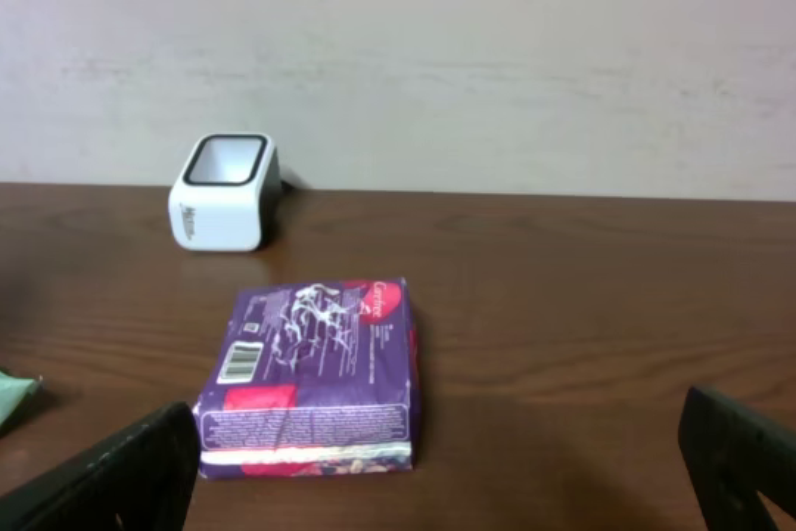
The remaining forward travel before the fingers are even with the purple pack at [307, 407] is 0.118 m.
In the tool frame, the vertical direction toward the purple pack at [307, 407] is down.
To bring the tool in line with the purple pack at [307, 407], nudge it left.
